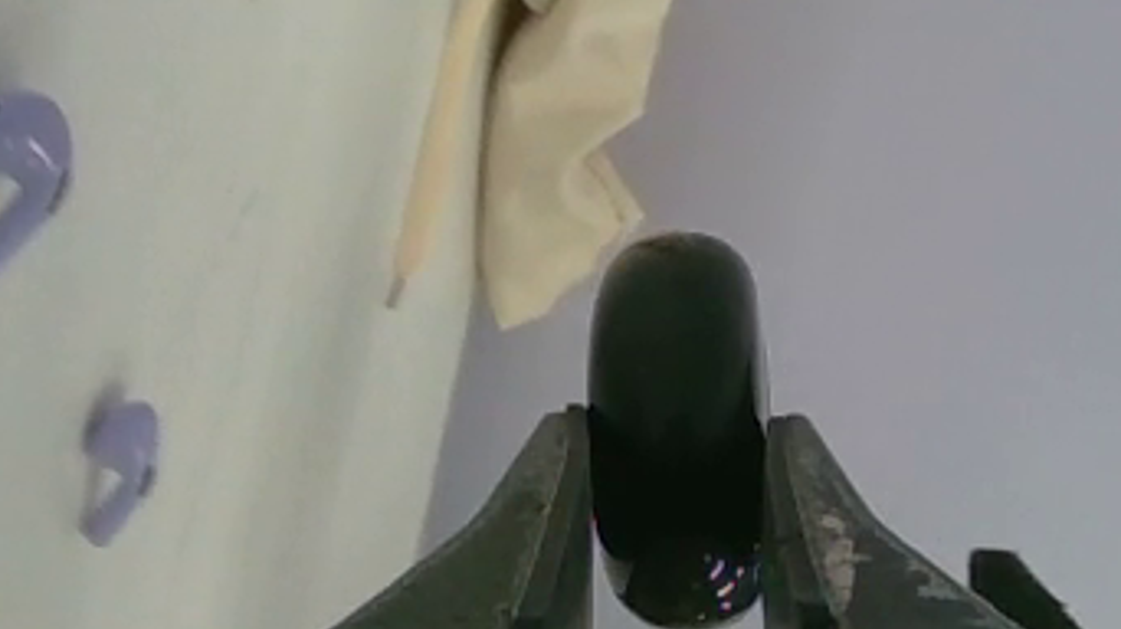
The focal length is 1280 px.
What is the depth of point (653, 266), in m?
0.148
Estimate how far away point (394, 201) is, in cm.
48.2
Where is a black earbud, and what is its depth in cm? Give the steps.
Location: (673, 322)
Edge pixels: (676, 234), (676, 627)
Size in the image = 627 - 234 = 393 px
Actual size ~ 4.5 cm
Depth = focal length * actual size / size in the image = 1280 * 4.5 / 393 = 14.7 cm
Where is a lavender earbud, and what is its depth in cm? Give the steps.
Location: (122, 437)
Edge pixels: (121, 401), (121, 525)
Size in the image = 525 - 401 = 124 px
Actual size ~ 2.8 cm
Depth = focal length * actual size / size in the image = 1280 * 2.8 / 124 = 28.9 cm
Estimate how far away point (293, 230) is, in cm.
36.8
